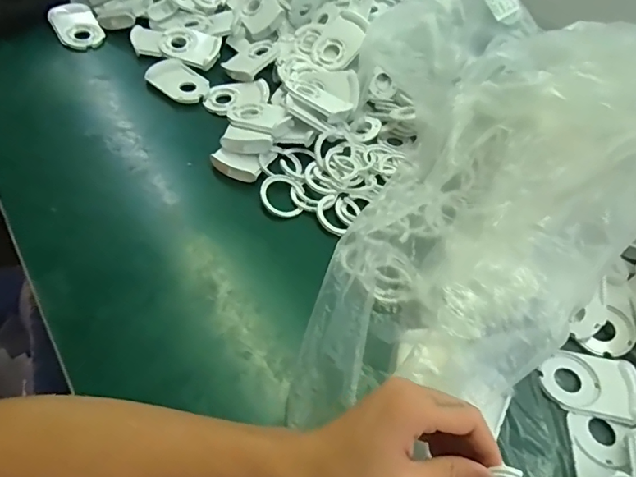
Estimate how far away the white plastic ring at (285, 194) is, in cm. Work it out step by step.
Edge pixels: (281, 173), (281, 218)
Actual span ≈ 4.9 cm
Span in pixels = 218 − 173 = 45 px
Focal length ≈ 460 px
Distance = focal length × actual span / span in pixels = 460 × 4.9 / 45 = 50.1 cm
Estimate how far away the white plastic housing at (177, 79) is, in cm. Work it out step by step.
Edge pixels: (150, 66), (201, 100)
Actual span ≈ 8.0 cm
Span in pixels = √((201 − 150)² + (100 − 66)²) = 61 px
Distance = focal length × actual span / span in pixels = 460 × 8.0 / 61 = 60.3 cm
